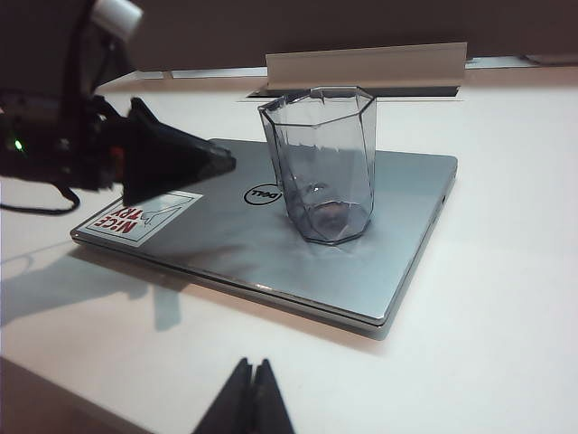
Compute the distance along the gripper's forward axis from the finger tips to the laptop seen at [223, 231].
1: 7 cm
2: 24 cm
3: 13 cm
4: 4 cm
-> 2
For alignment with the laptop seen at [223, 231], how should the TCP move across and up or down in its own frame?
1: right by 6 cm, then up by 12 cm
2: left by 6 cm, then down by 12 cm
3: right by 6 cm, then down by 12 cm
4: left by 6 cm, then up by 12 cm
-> 2
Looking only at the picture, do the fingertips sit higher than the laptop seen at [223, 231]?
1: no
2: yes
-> 1
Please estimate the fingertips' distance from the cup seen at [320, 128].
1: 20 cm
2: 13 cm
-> 1
